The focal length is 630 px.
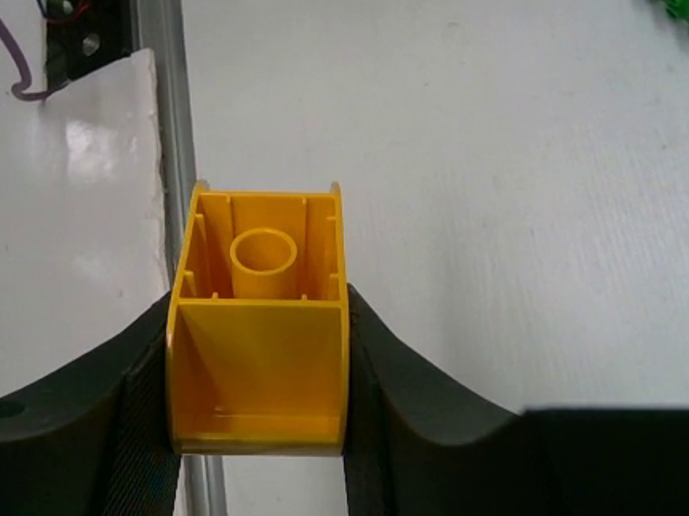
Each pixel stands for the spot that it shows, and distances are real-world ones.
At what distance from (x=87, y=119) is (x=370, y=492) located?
0.503m

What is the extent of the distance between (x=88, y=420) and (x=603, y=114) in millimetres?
331

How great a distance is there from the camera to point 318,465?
38.8 centimetres

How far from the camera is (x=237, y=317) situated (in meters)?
0.109

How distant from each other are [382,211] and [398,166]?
2.9 centimetres

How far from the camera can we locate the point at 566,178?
34.5cm

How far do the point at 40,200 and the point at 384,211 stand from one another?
1.049ft

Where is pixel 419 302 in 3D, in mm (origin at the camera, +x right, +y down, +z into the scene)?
(43, 26, 372)

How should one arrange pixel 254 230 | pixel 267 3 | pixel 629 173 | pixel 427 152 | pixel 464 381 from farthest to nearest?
pixel 267 3 > pixel 427 152 > pixel 464 381 > pixel 629 173 > pixel 254 230

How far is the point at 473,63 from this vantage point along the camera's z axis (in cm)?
37.4

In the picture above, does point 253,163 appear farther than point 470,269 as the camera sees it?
Yes

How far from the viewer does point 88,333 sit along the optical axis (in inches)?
18.87

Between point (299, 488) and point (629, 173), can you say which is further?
point (299, 488)

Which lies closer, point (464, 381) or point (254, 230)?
point (254, 230)

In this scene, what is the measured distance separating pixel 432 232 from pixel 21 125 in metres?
0.405

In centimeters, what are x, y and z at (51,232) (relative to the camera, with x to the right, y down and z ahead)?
(-24.8, -2.2, 51.2)

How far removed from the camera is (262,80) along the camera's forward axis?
439 millimetres

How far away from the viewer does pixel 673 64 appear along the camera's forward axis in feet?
1.078

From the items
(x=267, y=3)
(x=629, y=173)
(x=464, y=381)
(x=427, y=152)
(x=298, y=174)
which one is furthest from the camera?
(x=267, y=3)

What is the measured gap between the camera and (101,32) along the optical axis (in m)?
0.511

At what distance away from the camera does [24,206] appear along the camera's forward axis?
20.97 inches

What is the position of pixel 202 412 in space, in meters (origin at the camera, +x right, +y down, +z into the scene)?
(-0.026, 0.028, 0.115)

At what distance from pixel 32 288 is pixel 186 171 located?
0.181 metres
